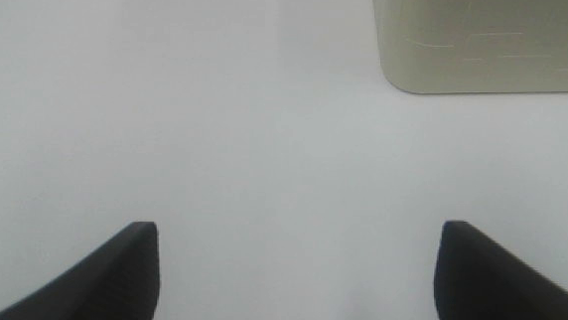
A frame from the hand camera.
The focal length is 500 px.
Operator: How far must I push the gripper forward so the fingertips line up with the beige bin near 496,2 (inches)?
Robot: approximately 8.7 inches
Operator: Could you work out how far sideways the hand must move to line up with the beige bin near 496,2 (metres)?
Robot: right 0.130 metres
